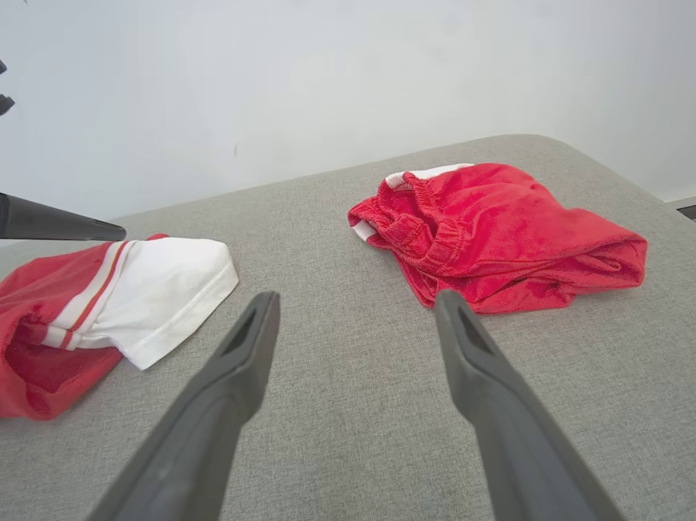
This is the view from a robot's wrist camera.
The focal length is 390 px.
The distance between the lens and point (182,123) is 23 inches.
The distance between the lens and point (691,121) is 27 inches.
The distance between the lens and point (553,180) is 15 inches.
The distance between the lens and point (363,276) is 12 inches.
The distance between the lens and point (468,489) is 7 inches.
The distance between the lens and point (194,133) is 23 inches.
